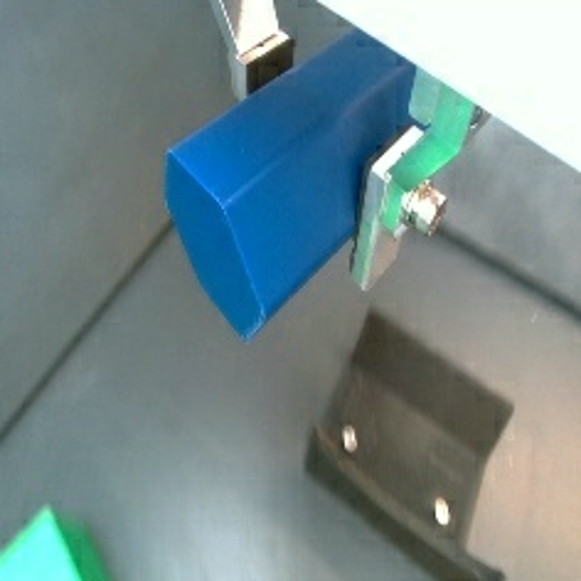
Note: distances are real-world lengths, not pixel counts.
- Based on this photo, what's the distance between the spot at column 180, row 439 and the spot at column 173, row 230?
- about 16.0 cm
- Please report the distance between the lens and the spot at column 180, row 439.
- about 30.6 cm
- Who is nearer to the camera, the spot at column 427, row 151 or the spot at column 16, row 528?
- the spot at column 427, row 151
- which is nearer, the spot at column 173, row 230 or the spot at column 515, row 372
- the spot at column 515, row 372
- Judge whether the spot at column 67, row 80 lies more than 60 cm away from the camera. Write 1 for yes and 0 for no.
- 0
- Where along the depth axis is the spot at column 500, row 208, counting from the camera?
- about 36.6 cm
